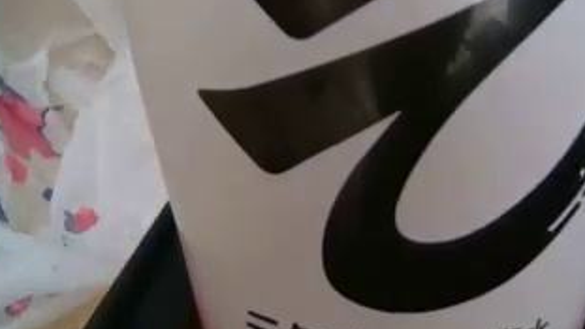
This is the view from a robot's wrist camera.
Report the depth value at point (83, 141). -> 33.9cm.
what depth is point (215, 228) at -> 7.4cm.
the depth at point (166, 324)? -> 8.6cm.
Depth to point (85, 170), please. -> 33.0cm.
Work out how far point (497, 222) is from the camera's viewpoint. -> 6.5cm.
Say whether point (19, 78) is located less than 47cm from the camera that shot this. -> Yep.
